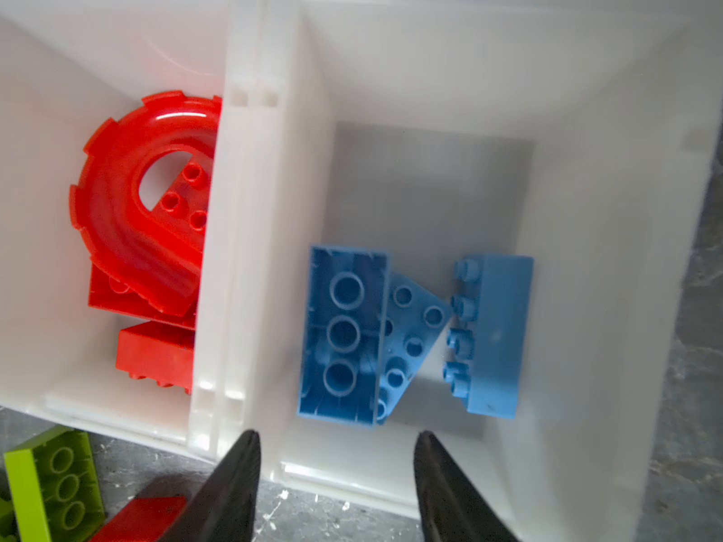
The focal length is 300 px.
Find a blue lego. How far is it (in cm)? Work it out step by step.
Location: (495, 279)
Edges: (477, 413), (495, 255)
Size in pixels = √((495 - 477)² + (413 - 255)²) = 159 px
True size ≈ 6.1 cm
Distance = focal length · true size / size in pixels = 300 · 6.1 / 159 = 11.5 cm
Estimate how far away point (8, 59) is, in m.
0.12
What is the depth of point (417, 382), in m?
0.16
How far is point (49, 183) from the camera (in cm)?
13.7
